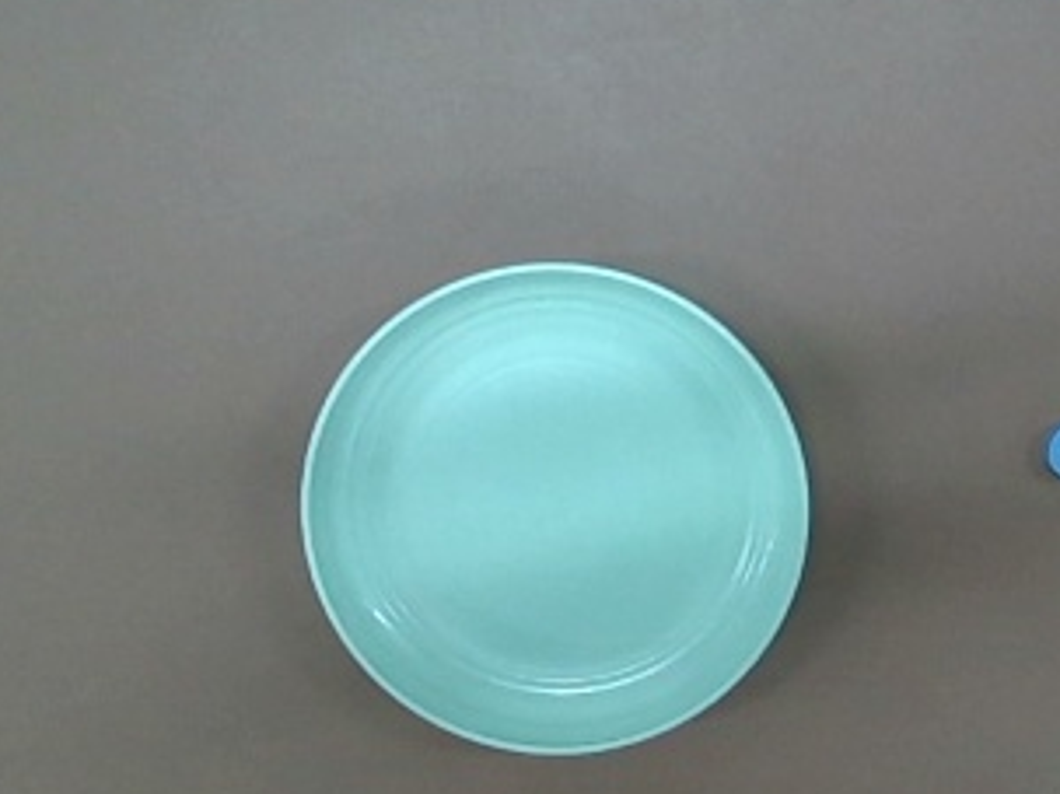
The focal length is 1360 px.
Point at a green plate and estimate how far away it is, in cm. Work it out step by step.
Position in the image: (557, 484)
Edge pixels: (302, 508), (806, 508)
Size in the image = 806 - 302 = 504 px
True size ≈ 19.7 cm
Depth = focal length × true size / size in the image = 1360 × 19.7 / 504 = 53.2 cm
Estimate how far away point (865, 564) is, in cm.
56.1
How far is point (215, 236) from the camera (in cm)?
53.5
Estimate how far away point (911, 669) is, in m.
0.569
